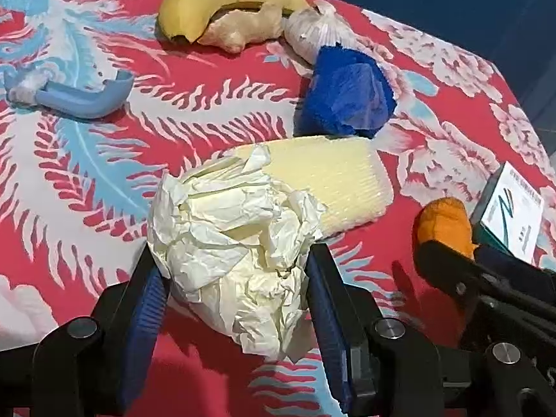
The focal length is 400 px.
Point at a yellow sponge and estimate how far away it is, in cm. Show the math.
Location: (344, 172)
Opposite edges: (312, 136), (346, 229)
Apparent size = √((346 - 312)² + (229 - 136)²) = 99 px
Actual size ≈ 5.1 cm
Distance from the camera = focal length × actual size / apparent size = 400 × 5.1 / 99 = 20.6 cm
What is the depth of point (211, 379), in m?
0.14
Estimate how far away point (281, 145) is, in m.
0.20
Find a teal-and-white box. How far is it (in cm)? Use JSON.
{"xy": [507, 213], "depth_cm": 21.7}
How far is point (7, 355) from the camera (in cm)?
6.8
